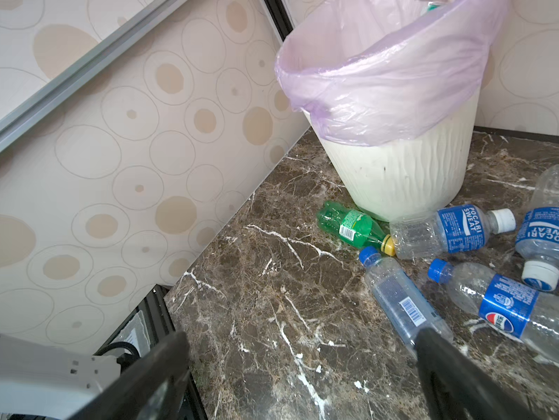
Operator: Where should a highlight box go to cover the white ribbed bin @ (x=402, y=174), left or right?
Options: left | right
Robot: right
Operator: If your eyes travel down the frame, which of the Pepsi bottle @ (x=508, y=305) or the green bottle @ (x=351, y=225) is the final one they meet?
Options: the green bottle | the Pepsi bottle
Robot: the Pepsi bottle
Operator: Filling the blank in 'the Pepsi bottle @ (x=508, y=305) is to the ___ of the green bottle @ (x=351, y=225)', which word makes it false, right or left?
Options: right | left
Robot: left
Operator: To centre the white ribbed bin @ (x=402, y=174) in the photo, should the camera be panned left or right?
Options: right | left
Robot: right
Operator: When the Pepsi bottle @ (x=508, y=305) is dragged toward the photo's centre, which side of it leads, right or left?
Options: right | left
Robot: left
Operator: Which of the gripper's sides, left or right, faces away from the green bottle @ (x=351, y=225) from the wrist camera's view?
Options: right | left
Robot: left
